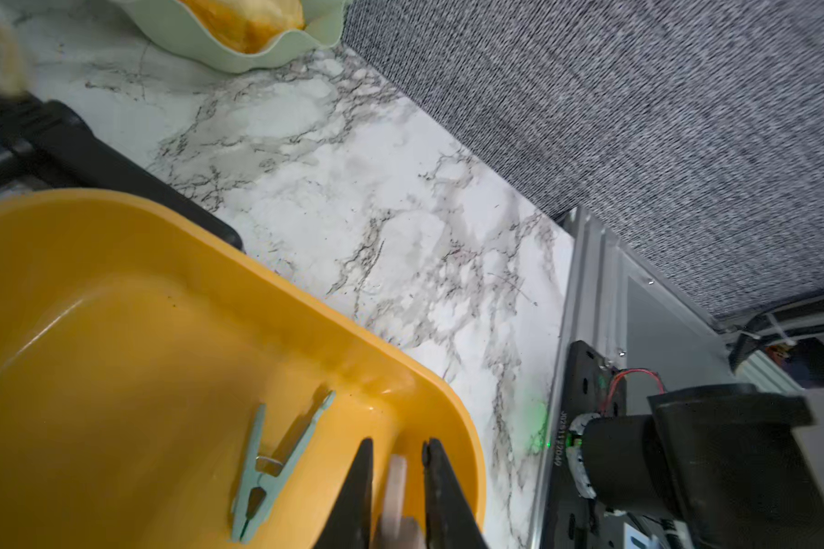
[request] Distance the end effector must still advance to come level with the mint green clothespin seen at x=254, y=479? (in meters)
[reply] It's 0.034 m.
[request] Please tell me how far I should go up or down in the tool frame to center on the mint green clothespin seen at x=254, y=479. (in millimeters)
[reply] It's 68 mm down.
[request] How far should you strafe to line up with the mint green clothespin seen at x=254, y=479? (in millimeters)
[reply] Looks like 71 mm to the left.
